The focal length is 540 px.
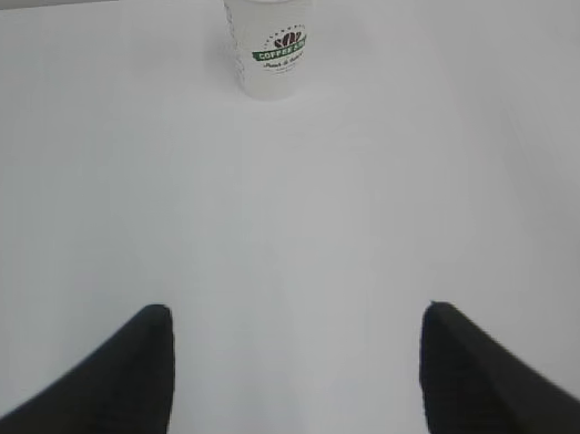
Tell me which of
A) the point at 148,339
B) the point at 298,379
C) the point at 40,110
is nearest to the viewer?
the point at 148,339

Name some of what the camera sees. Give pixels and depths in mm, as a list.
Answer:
- cup (267, 22): 372 mm

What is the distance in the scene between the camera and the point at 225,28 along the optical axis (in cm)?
51.1

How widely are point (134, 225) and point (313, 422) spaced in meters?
0.176

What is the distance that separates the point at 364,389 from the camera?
311 mm

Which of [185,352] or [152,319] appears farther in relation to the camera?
[185,352]

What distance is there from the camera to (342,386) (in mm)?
311

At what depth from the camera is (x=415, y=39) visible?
1.649ft

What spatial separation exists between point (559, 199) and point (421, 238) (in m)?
0.109

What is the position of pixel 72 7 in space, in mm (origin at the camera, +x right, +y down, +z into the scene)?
(-211, -205, 529)

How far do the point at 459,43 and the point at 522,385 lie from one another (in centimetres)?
47.1

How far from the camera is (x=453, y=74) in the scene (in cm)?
47.2

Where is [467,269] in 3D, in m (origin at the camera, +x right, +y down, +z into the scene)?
(0.116, 0.034, 0.357)

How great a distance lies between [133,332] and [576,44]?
52.7cm

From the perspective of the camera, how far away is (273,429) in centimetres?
29.7

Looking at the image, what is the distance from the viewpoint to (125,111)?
1.450 ft

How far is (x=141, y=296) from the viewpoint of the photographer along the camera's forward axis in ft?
1.126

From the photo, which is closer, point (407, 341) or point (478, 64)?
point (407, 341)
